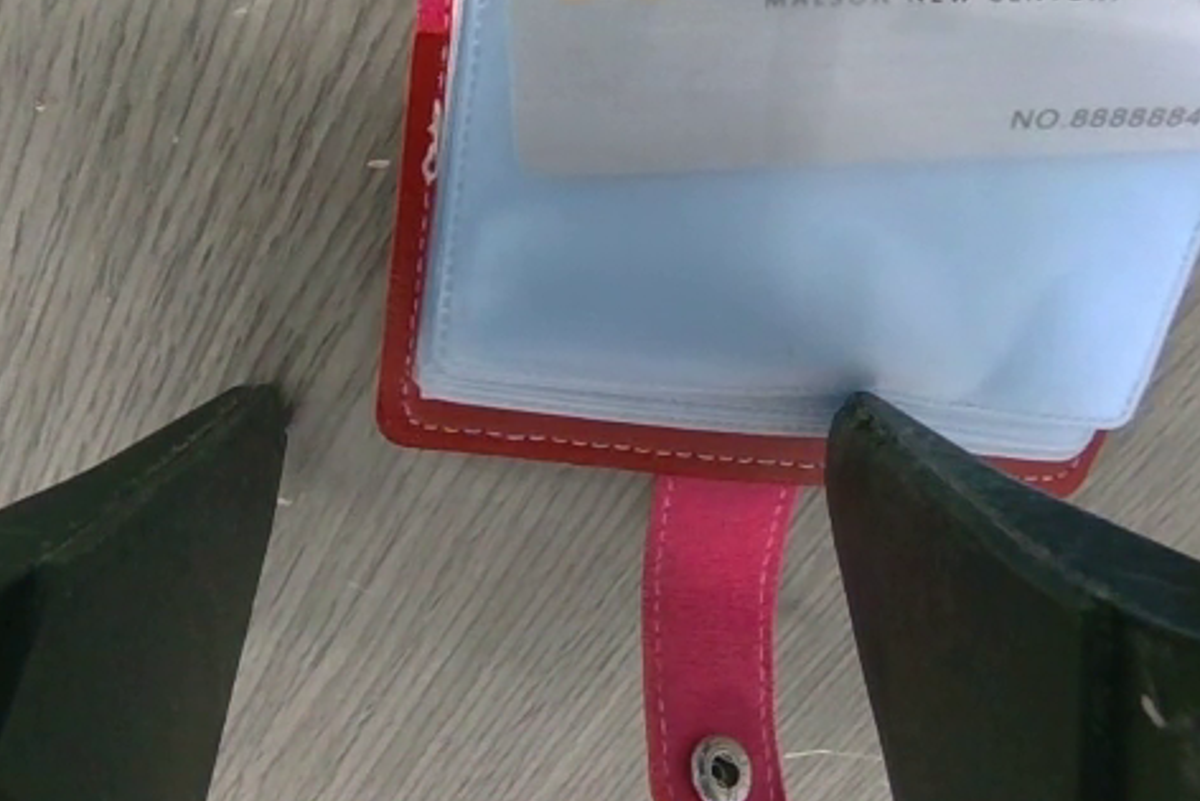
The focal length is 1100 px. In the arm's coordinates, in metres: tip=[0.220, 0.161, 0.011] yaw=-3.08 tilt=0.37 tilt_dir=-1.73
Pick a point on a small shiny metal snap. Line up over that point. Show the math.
Small shiny metal snap: at (718, 759)
Where the gripper would land: (544, 411)
Gap right in the image ≈ 0.021 m
Gap up in the image ≈ -0.043 m
Image right, in the arm's axes = (cos(yaw), sin(yaw)) = (cos(-3.08), sin(-3.08)) = (-0.998, -0.062)
Image up, in the arm's axes = (-sin(yaw), cos(yaw)) = (0.062, -0.998)
Move = gap right * image right + gap up * image up = 0.021 * (-0.998, -0.062) + (-0.043) * (0.062, -0.998) = (-0.024, 0.042) m
Target = tip + move = (0.220, 0.161) + (-0.024, 0.042) = (0.196, 0.203) m
Length of the move = sqrt((-0.024)^2 + 0.042^2) = 0.048 m
Lined up before moving (within 0.02 m)? 0.048 >= 0.02, so no
